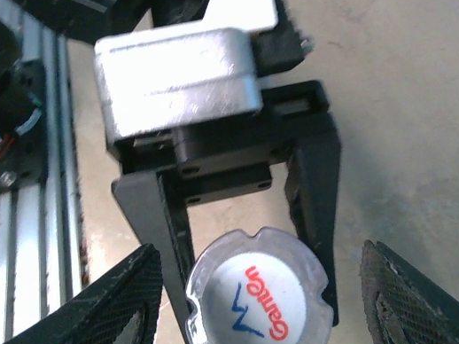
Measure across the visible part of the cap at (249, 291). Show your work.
Actual size ≈ 4.9 cm
Opposite edges: (186, 291), (322, 291)
Size in the image = 322 - 186 = 136 px
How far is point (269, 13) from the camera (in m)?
0.099
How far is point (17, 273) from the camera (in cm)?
33.4
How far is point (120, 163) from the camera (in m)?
0.154
